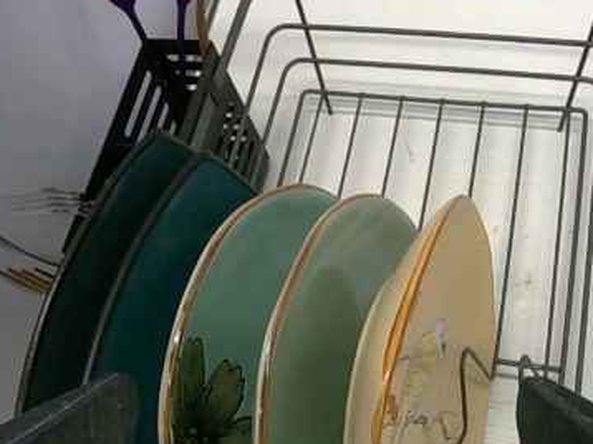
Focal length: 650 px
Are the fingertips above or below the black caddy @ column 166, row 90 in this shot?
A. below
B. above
A

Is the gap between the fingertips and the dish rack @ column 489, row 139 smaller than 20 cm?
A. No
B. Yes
A

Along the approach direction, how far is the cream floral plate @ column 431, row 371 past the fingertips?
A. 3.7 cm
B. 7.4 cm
B

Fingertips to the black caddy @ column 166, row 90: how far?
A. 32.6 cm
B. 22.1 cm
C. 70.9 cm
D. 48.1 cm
A

